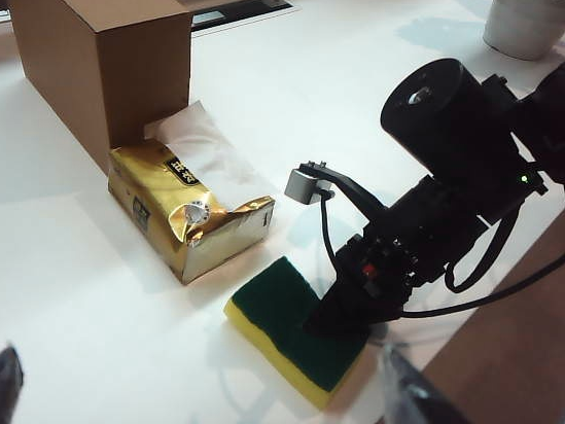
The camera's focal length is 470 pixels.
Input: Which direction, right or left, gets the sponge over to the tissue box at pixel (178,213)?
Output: left
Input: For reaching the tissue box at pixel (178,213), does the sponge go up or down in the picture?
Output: up
